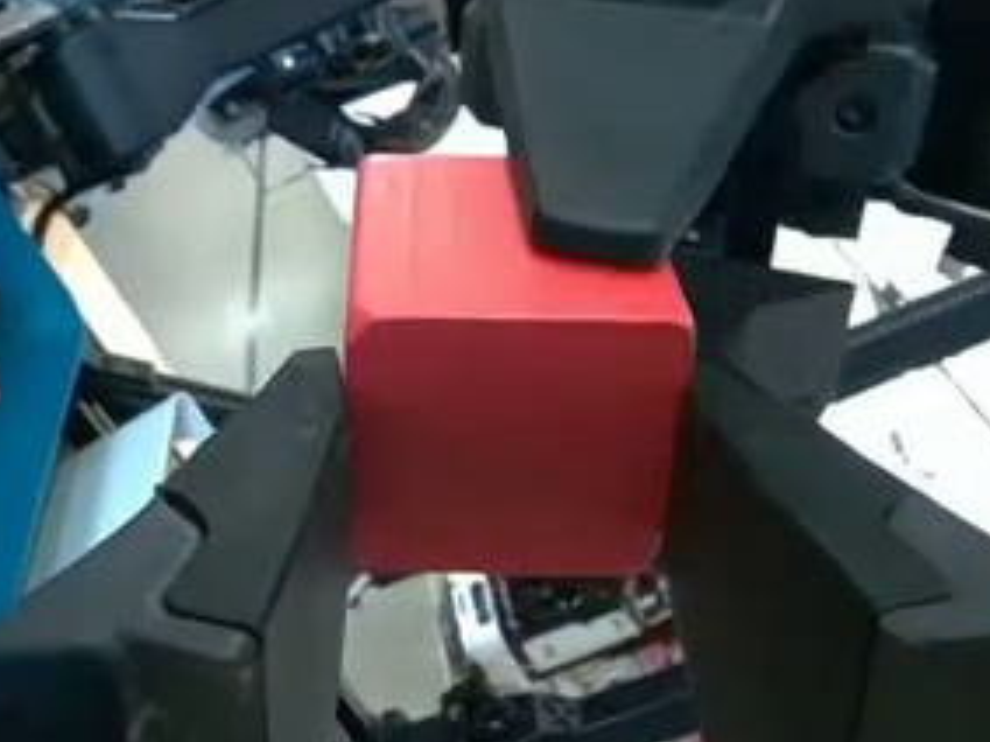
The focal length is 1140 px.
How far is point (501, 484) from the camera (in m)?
0.098
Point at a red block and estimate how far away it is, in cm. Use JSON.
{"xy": [519, 348], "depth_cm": 9.3}
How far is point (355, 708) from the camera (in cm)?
89.9
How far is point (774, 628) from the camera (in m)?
0.075
